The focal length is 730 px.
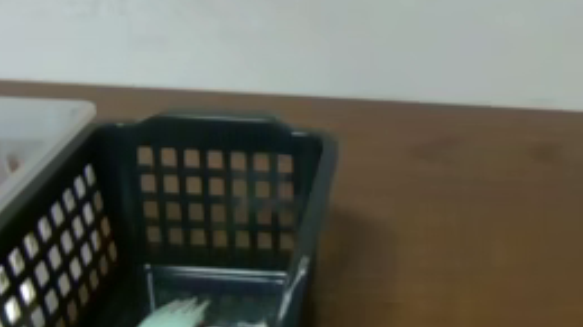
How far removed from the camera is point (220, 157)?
385mm

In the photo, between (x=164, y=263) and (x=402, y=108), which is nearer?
(x=164, y=263)

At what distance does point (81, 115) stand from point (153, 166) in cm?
4.1

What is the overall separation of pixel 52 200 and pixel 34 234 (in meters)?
0.018

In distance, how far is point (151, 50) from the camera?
0.620 meters

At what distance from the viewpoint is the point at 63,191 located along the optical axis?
0.342 m

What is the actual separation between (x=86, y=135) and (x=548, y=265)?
256mm

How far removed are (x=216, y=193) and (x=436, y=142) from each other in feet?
0.723

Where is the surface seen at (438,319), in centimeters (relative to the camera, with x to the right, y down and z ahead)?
(7.6, 8.0, 36.6)

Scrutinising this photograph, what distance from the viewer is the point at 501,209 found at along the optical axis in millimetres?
456

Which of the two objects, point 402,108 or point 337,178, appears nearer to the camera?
point 337,178

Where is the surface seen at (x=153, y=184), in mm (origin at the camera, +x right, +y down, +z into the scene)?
(-69, 12, 394)

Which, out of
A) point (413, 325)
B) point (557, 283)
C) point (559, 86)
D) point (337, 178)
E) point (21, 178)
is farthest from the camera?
point (559, 86)

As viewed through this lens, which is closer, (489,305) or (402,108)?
(489,305)

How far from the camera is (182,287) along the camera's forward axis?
15.59 inches

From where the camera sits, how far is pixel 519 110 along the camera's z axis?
58.6 cm

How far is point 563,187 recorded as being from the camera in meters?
0.479

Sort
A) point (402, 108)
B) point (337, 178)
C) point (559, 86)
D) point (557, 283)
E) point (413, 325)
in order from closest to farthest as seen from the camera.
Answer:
1. point (413, 325)
2. point (557, 283)
3. point (337, 178)
4. point (559, 86)
5. point (402, 108)

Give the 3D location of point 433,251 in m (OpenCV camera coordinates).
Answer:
(0.084, 0.052, 0.419)

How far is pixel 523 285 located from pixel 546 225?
0.218 feet

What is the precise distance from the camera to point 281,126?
1.186ft

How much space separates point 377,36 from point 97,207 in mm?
286

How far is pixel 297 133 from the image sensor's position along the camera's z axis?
0.360m
